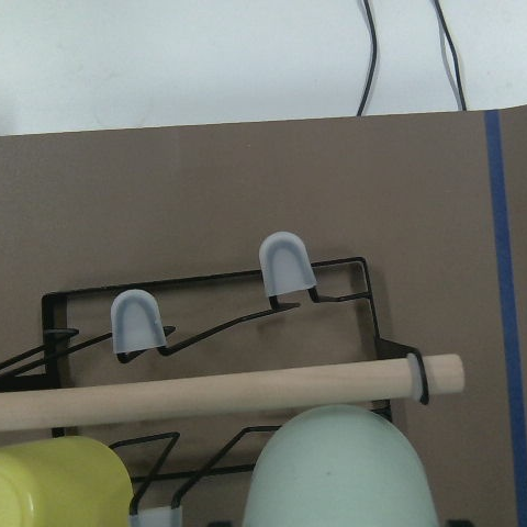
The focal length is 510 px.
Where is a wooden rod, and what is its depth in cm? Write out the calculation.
Position in the image: (377, 379)
Edge pixels: (182, 379), (185, 416)
Size in the image = √((185 − 182)² + (416 − 379)²) = 37 px
Real size ≈ 1.3 cm
Distance from the camera = focal length × real size / size in the image = 510 × 1.3 / 37 = 17.9 cm
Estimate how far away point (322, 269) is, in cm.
36.5
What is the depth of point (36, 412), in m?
0.18
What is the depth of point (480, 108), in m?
0.48
